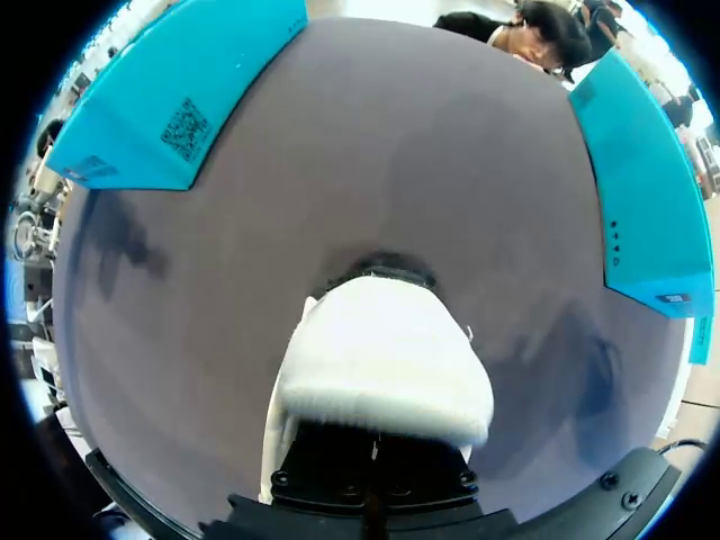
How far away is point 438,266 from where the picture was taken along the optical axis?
0.504 ft

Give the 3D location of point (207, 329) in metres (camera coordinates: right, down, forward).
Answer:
(-0.127, 0.039, 0.142)

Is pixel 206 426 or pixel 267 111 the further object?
pixel 267 111

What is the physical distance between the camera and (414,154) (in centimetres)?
16.1

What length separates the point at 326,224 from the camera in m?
0.153

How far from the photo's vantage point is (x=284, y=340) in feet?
0.476

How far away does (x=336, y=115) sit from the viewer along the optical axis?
16.2 centimetres

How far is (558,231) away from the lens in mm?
162

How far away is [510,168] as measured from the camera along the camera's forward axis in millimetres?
165

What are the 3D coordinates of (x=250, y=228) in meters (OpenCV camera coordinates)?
(-0.090, -0.034, 0.151)

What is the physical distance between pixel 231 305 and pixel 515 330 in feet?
0.684

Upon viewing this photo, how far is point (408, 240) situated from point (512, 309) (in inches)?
3.65

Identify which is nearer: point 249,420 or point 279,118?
point 249,420

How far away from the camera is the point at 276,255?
0.492ft

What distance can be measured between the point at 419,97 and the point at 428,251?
14.8 cm

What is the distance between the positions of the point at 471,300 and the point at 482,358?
0.139ft

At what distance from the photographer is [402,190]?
158mm

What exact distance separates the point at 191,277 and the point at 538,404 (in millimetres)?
306

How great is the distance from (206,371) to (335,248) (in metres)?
0.142

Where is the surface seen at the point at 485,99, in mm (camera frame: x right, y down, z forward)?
(112, -182, 173)

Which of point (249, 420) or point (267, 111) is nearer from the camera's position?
point (249, 420)
